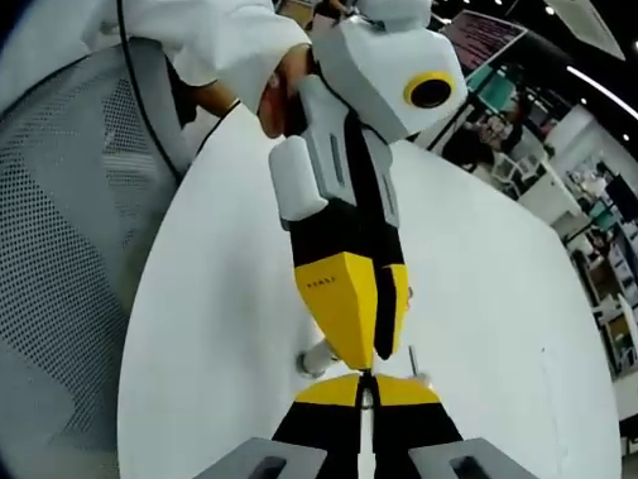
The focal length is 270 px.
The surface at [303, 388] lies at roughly 19.0 cm from the camera.
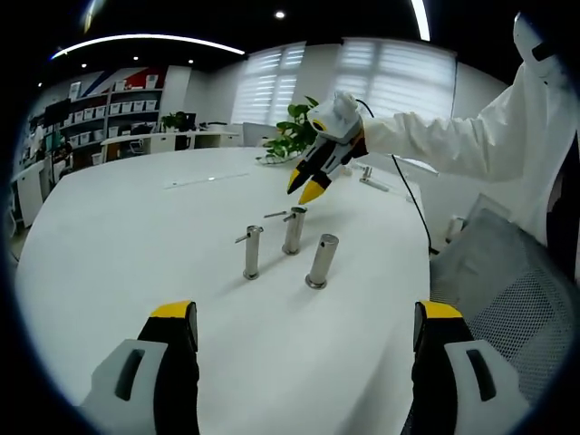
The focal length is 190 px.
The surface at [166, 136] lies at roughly 198.4 cm from the camera.
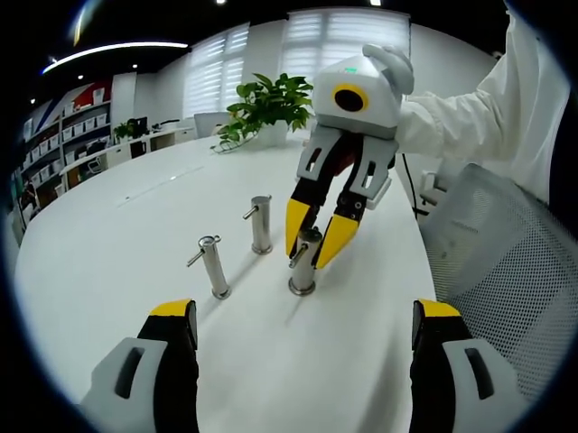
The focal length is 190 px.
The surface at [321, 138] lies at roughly 16.8 cm from the camera.
